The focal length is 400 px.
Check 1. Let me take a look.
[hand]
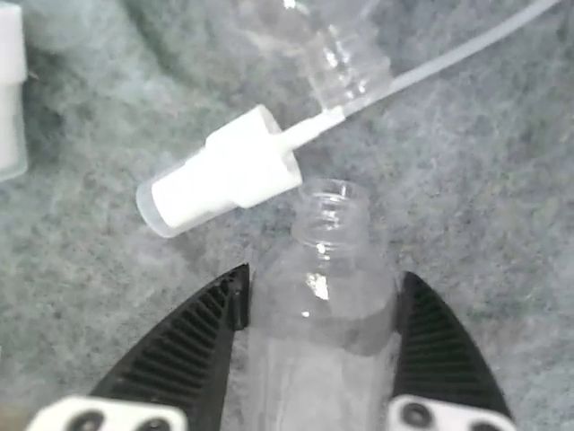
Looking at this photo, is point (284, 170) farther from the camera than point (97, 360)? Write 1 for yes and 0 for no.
0
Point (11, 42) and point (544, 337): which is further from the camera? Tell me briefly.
point (544, 337)
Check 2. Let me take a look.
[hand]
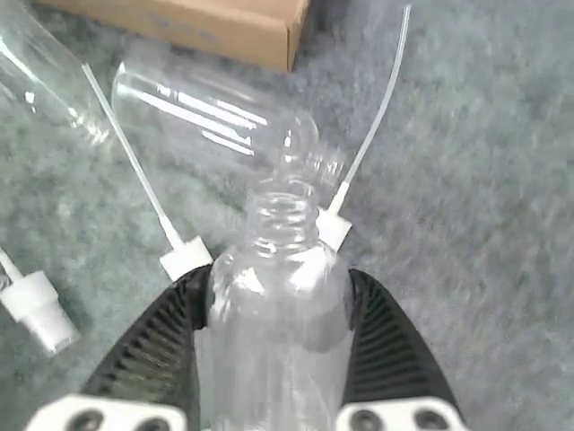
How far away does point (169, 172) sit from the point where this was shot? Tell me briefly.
It's roughly 222 mm from the lens.
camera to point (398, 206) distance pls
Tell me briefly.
219 mm.
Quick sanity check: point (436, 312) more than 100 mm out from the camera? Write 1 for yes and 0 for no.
1
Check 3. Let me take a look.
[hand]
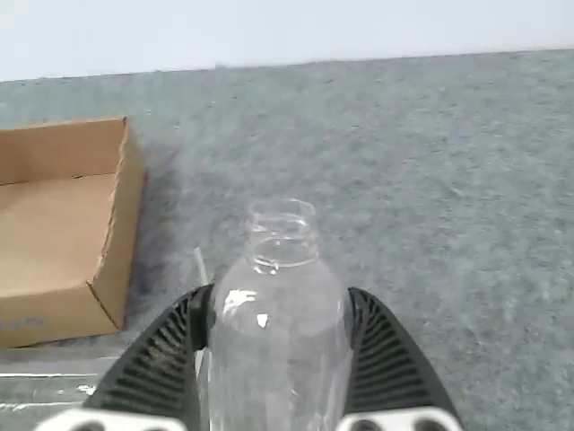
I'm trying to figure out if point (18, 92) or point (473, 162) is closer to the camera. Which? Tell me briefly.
Looks like point (473, 162).
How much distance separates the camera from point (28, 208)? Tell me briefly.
It's roughly 349 mm from the lens.
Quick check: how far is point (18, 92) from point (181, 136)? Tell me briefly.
About 238 mm, straight-line.
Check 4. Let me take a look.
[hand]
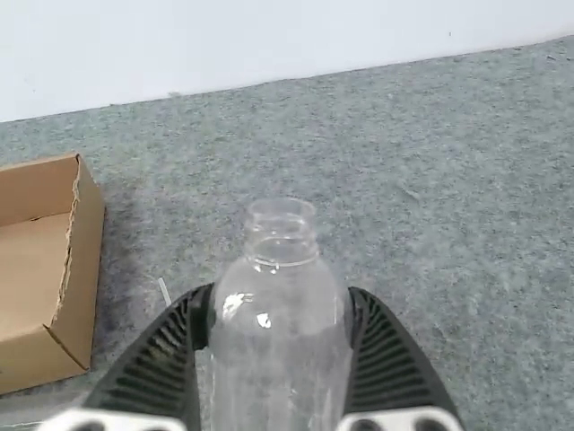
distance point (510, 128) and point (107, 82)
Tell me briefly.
The distance is about 443 mm.
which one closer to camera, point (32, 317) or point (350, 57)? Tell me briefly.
I'd say point (32, 317).
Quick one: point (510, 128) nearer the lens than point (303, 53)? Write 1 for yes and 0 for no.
1
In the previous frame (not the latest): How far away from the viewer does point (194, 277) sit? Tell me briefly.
Looks like 280 mm.
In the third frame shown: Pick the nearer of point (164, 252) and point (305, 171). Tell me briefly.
I'd say point (164, 252).
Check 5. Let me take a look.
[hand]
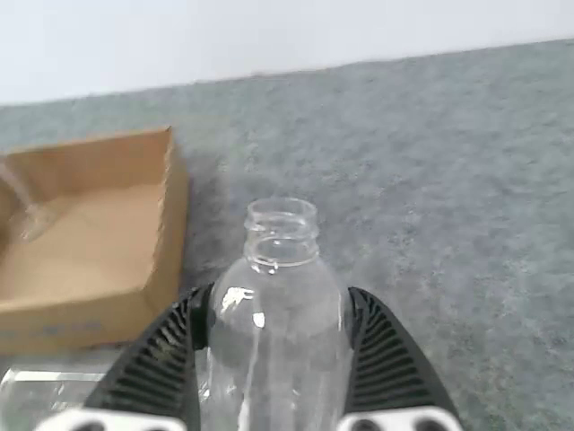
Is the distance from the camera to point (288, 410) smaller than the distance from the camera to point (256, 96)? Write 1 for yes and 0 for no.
1
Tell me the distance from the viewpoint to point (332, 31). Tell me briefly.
Roughly 460 mm from the viewpoint.
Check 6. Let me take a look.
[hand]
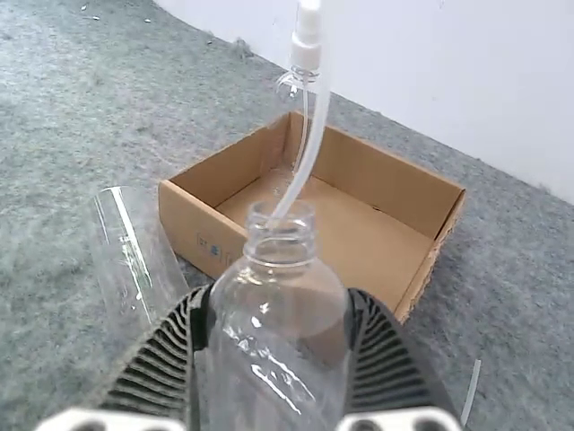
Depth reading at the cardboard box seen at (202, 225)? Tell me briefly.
242 mm or so.
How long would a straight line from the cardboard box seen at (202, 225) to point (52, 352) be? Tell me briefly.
Approximately 103 mm.
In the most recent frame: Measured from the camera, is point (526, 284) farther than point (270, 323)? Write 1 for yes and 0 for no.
1
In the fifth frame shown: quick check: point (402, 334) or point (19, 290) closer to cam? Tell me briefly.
I'd say point (402, 334).
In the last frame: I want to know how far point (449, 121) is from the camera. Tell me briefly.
I'd estimate 485 mm.
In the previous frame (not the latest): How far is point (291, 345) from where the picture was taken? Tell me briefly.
113 mm from the camera.
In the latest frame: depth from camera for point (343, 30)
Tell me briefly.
It's 508 mm away.
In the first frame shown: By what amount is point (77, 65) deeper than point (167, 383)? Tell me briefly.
The gap is 21 mm.
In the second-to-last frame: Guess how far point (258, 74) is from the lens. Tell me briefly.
Depth: 496 mm.
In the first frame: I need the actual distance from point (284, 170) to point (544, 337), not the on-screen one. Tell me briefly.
Around 122 mm, point to point.
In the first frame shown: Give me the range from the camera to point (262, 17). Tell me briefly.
Roughly 107 mm.
